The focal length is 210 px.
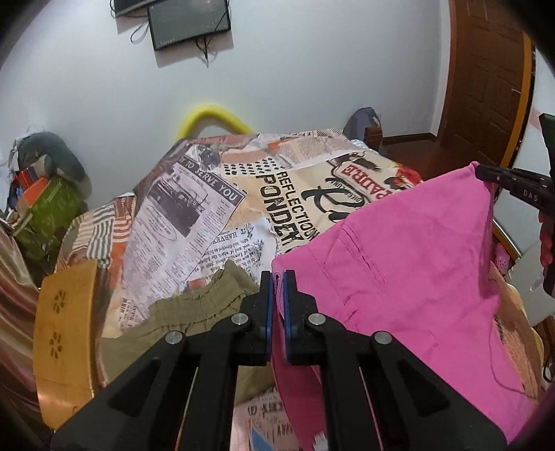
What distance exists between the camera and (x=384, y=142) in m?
1.60

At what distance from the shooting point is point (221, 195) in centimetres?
41.2

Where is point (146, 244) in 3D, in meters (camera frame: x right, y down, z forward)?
(-0.273, 0.042, 0.380)

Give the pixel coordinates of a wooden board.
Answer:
[66, 329]

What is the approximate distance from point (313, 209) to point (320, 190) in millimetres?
48

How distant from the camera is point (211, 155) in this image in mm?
467

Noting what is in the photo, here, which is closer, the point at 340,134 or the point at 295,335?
the point at 295,335

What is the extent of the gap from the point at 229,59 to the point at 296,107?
0.52 metres

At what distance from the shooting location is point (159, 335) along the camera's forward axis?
0.842 ft

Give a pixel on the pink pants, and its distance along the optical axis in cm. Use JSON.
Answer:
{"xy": [399, 270], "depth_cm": 10.4}

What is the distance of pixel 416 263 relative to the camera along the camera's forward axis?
10.6cm

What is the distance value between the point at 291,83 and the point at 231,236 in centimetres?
111.3

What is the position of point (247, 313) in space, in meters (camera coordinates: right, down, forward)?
(-0.013, 0.037, 0.082)

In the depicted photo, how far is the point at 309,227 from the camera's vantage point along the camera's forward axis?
0.39 metres

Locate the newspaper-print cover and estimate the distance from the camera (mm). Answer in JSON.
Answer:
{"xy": [208, 208], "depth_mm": 406}

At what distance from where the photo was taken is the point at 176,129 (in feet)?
3.44

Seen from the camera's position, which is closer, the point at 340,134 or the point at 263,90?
the point at 340,134

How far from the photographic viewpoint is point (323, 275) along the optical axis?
116mm

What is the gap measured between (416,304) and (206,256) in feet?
1.14

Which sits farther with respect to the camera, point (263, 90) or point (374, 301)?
point (263, 90)
